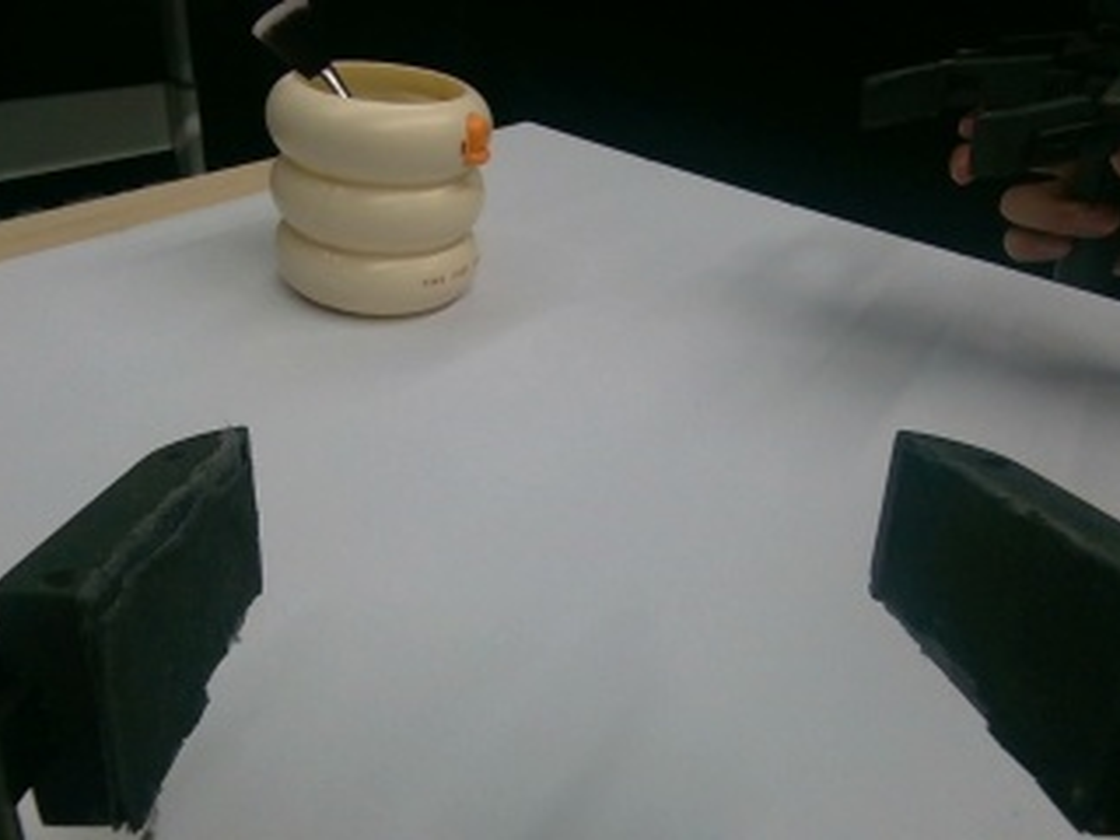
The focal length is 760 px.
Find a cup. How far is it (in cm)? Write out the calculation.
Pixel: (383, 148)
Endpoints: (271, 187), (481, 187)
Size in the image = 481 - 271 = 210 px
Physical size ≈ 9.6 cm
Depth = focal length * physical size / size in the image = 760 * 9.6 / 210 = 34.7 cm
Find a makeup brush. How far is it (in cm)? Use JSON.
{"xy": [292, 47], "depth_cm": 33.3}
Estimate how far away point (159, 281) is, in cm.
37.4
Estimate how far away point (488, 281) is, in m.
0.418
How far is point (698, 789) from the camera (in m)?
0.197
